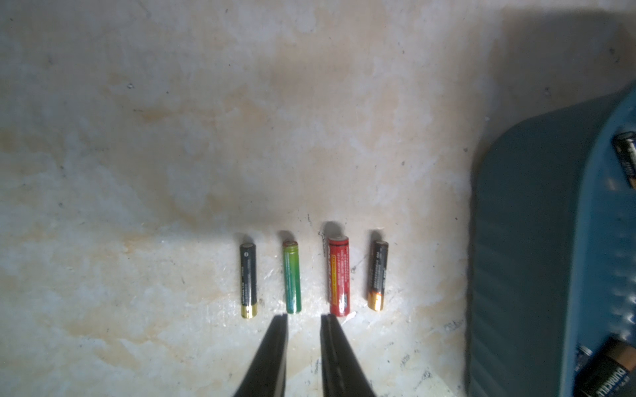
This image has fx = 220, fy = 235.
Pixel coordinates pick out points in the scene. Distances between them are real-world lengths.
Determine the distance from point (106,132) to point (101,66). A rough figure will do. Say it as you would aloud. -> Three centimetres
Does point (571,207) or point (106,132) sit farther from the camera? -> Point (106,132)
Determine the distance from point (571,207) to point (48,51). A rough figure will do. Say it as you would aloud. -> Twenty-six centimetres
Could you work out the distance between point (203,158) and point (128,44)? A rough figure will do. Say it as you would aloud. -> Seven centimetres
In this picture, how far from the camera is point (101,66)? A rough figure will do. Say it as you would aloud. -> Twelve centimetres
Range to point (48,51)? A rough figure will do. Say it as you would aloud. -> Twelve centimetres
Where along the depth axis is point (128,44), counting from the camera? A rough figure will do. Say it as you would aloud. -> Twelve centimetres
